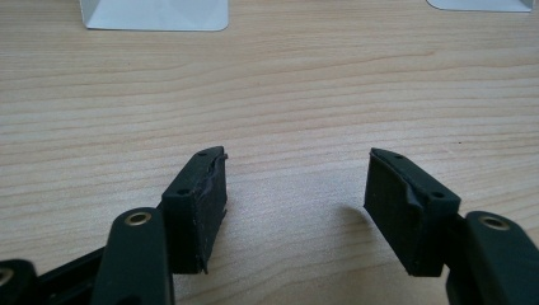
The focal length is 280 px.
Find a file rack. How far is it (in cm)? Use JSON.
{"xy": [155, 15], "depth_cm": 17.7}
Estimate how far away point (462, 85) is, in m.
0.162
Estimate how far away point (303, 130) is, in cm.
13.2
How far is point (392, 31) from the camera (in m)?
0.192
